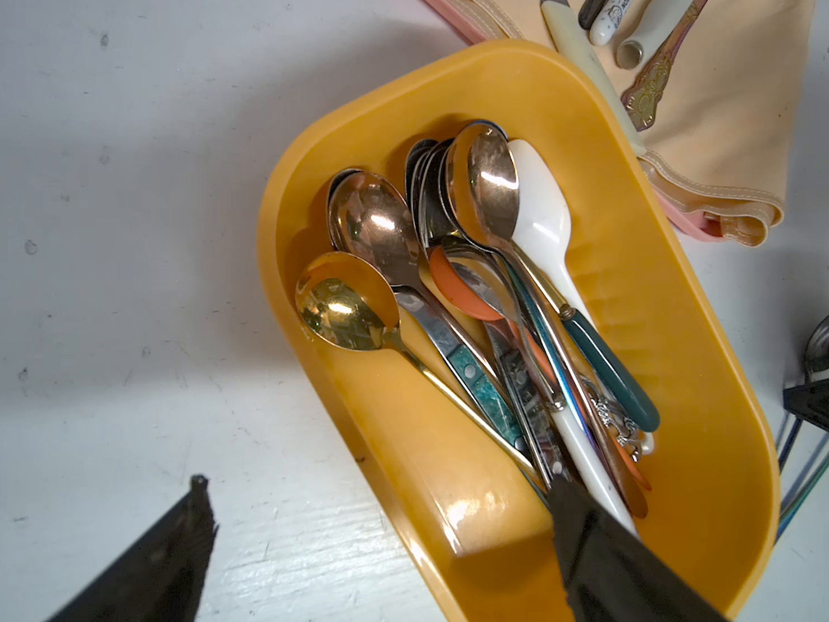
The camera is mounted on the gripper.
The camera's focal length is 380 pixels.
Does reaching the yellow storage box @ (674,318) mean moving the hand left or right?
right
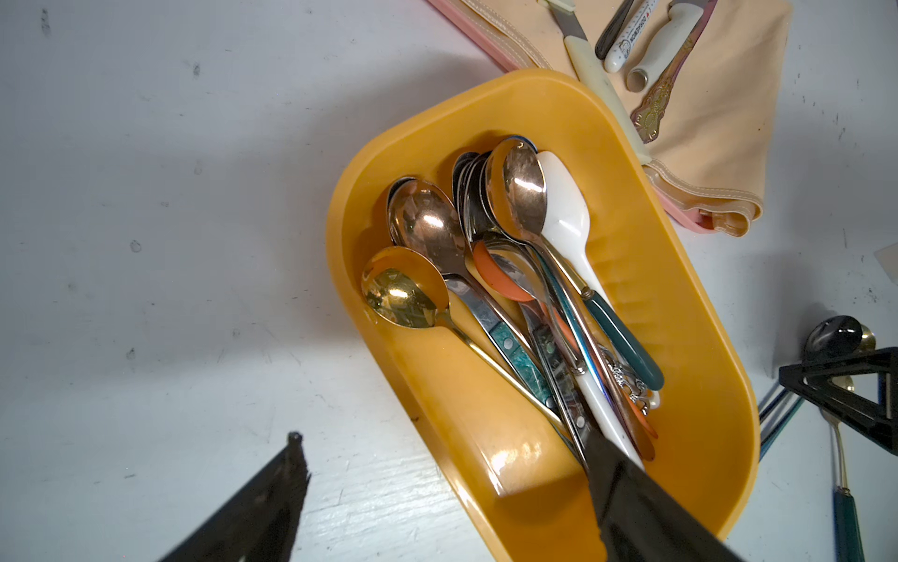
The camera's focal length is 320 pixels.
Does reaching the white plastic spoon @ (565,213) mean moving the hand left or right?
right
